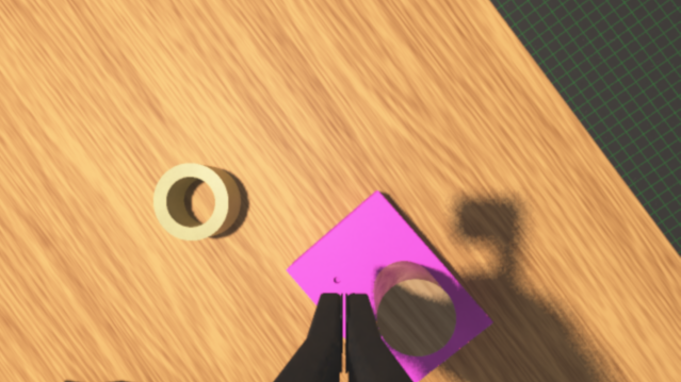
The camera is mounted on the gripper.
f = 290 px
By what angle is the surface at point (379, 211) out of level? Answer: 0 degrees.
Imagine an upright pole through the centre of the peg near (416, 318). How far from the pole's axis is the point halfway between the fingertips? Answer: 3.4 cm.
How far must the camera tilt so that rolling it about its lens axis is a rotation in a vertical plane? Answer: 86 degrees.
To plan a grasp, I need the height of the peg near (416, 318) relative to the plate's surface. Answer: 3.5 cm.
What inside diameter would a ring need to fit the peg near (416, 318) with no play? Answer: 3.6 cm.
